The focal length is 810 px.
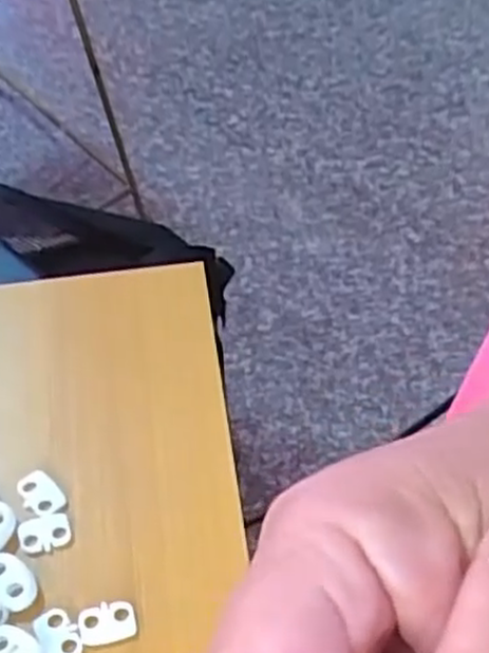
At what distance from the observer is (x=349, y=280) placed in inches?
43.32

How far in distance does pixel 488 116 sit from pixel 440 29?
242 millimetres

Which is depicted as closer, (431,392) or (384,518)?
(384,518)

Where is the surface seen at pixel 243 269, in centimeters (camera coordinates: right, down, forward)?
(-0.4, -6.7, 110.9)

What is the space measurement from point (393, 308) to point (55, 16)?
2.921 ft

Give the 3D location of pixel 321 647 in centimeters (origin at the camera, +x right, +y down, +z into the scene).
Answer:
(1.2, 4.7, 11.5)

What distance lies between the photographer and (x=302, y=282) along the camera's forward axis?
1.099m

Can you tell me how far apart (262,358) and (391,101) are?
534 millimetres

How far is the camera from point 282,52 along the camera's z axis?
1443 mm

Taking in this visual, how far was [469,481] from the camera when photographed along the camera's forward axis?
13.1 cm

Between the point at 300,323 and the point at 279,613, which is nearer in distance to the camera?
the point at 279,613

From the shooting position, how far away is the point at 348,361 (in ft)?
3.311

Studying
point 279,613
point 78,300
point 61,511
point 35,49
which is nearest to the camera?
point 279,613

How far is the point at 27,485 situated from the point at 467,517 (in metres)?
0.193

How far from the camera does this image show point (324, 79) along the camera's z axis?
1387mm

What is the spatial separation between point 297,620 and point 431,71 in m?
1.385

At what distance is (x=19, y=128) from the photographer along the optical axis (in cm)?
133.2

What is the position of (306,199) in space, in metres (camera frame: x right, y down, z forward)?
(0.083, -0.167, 1.205)

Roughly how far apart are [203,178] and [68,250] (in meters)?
0.547

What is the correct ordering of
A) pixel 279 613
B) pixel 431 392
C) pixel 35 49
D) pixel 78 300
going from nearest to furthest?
pixel 279 613 → pixel 78 300 → pixel 431 392 → pixel 35 49

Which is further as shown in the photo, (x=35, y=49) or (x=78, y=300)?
(x=35, y=49)

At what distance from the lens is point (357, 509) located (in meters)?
0.127

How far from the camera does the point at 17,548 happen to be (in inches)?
10.50
